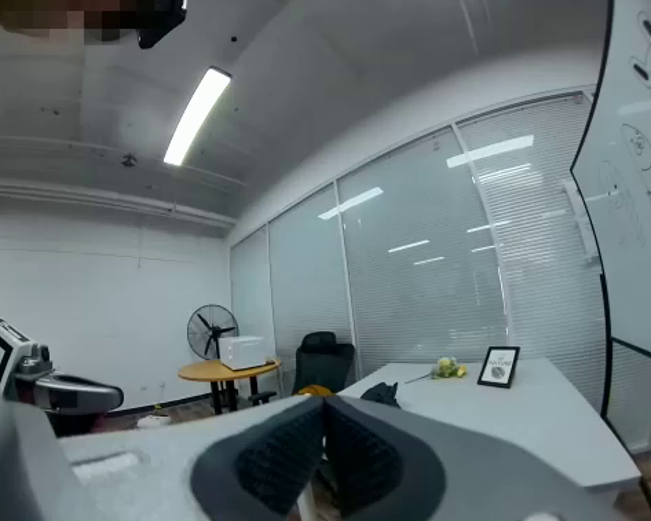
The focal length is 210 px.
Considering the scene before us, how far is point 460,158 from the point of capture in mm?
1286

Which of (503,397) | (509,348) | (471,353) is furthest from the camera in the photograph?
(471,353)

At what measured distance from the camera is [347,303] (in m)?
1.71

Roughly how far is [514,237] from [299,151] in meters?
2.38

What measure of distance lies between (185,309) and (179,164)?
198.4 cm

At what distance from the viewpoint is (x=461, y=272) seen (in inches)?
46.75

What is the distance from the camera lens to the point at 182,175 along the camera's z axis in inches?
112.73

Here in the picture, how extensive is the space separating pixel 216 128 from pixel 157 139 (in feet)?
2.64

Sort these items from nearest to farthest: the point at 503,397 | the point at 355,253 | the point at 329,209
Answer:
the point at 503,397, the point at 355,253, the point at 329,209

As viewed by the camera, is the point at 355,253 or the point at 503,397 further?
the point at 355,253

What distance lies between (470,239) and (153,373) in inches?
148.52

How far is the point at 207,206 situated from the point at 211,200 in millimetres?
162

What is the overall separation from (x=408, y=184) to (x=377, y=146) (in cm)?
53.4

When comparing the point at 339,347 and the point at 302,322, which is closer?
the point at 339,347

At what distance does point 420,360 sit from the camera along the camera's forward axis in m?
1.24

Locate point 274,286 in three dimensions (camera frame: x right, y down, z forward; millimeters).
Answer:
(-601, 301, 2389)

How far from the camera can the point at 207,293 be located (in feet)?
9.72

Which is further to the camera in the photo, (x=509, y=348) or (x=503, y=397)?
(x=509, y=348)

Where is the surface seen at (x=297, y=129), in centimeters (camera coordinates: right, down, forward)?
(-35.8, -174.5, 258.5)

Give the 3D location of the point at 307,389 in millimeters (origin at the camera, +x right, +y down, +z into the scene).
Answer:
(-132, 935, 1324)

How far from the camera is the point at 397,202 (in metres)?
1.56

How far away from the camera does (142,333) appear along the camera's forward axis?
2.17 metres

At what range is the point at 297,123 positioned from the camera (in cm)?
261.7
